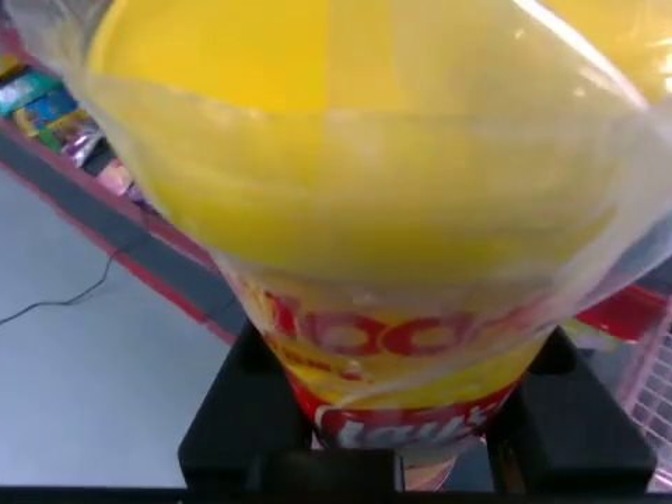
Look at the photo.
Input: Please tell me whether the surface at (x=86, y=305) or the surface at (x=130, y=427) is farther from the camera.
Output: surface at (x=86, y=305)
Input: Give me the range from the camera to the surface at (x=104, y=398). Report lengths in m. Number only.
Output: 1.35
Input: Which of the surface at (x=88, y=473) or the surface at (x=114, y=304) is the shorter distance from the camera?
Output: surface at (x=88, y=473)
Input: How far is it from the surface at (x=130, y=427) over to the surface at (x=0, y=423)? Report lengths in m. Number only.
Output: 0.43
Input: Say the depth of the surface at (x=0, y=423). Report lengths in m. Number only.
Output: 1.39
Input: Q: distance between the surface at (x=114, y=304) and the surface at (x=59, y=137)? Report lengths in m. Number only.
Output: 0.54
